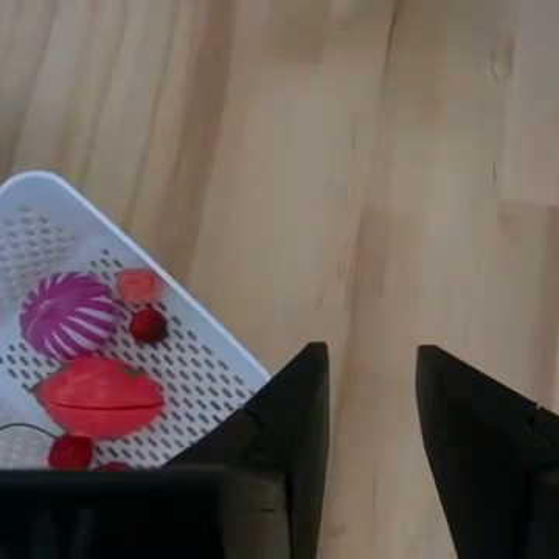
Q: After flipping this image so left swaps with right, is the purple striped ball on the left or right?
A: Right
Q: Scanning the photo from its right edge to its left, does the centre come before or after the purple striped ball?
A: Before
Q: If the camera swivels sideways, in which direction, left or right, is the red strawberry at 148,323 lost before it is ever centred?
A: Right
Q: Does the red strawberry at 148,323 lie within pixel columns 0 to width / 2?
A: Yes
